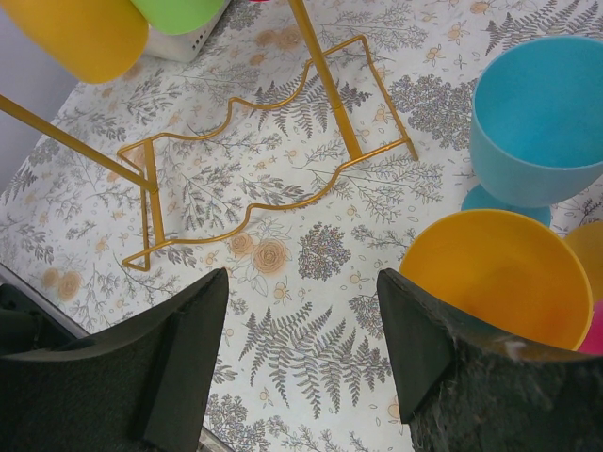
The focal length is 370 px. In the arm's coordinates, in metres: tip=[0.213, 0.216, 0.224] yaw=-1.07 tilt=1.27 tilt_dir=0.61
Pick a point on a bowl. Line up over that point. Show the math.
Bowl: pixel (493, 263)
Going straight down, the gripper lands at: (383, 332)
Gap right in the picture ≈ 0.082 m
Gap up in the picture ≈ 0.021 m
Picture right, in the arm's axes = (cos(yaw), sin(yaw)) = (cos(-1.07), sin(-1.07)) = (0.480, -0.877)
Picture up, in the arm's axes = (-sin(yaw), cos(yaw)) = (0.877, 0.480)
Move = gap right · picture right + gap up · picture up = 0.082 · (0.480, -0.877) + 0.021 · (0.877, 0.480) = (0.058, -0.062) m
New position = tip + move = (0.213, 0.216) + (0.058, -0.062) = (0.271, 0.154) m
Length of the move = √(0.058² + (-0.062)²) = 0.085 m
Lined up before moving (within 0.02 m)? 0.085 ≥ 0.02, so no
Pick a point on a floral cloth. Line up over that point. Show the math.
Floral cloth: pixel (304, 383)
Going straight down, the gripper lands at: (383, 332)
Gap right in the picture ≈ -0.078 m
Gap up in the picture ≈ -0.044 m
Picture right, in the arm's axes = (cos(yaw), sin(yaw)) = (cos(-1.07), sin(-1.07)) = (0.480, -0.877)
Picture up, in the arm's axes = (-sin(yaw), cos(yaw)) = (0.877, 0.480)
Move = gap right · picture right + gap up · picture up = -0.078 · (0.480, -0.877) + (-0.044) · (0.877, 0.480) = (-0.076, 0.047) m
New position = tip + move = (0.213, 0.216) + (-0.076, 0.047) = (0.137, 0.263) m
Length of the move = √((-0.076)² + 0.047²) = 0.089 m
Lined up before moving (within 0.02 m)? 0.089 ≥ 0.02, so no
